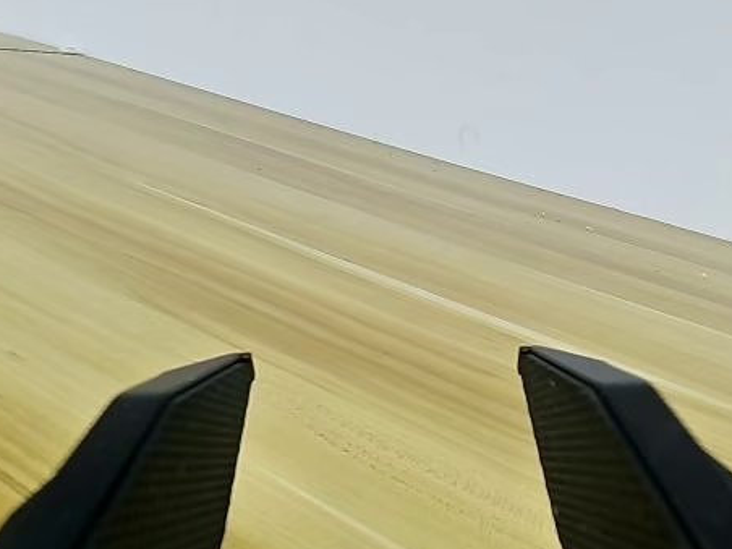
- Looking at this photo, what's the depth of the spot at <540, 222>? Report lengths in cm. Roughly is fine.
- 48 centimetres
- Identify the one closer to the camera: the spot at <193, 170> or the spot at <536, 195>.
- The spot at <193, 170>
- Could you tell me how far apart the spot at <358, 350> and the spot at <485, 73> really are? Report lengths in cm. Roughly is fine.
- 42 centimetres
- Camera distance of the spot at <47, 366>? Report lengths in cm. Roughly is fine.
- 21 centimetres
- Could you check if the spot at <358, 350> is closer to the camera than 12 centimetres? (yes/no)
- No
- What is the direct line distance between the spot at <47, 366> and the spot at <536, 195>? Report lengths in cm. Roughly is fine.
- 49 centimetres
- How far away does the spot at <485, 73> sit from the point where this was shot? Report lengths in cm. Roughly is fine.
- 55 centimetres
